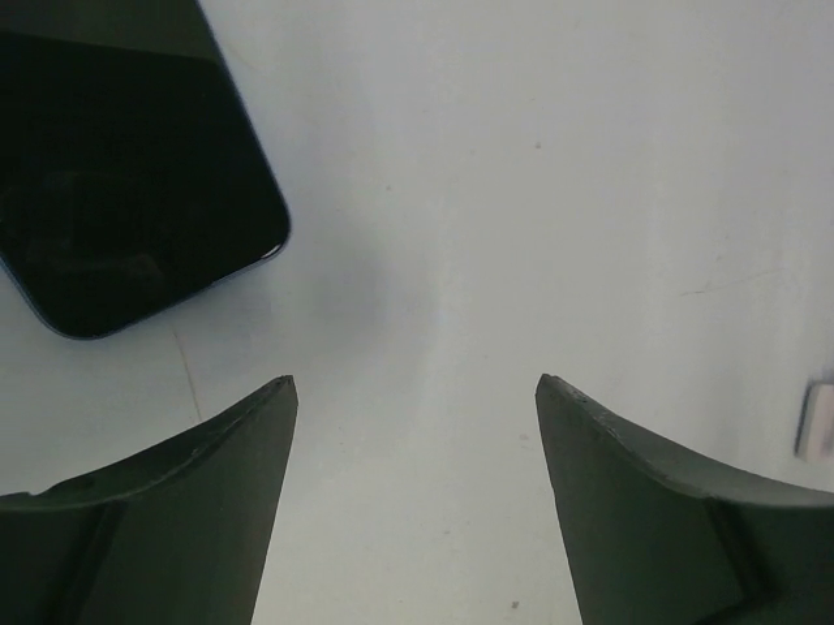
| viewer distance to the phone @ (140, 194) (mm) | 138 |
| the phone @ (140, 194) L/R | left |
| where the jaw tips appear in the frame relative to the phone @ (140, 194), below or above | below |
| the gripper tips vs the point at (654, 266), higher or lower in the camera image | lower |
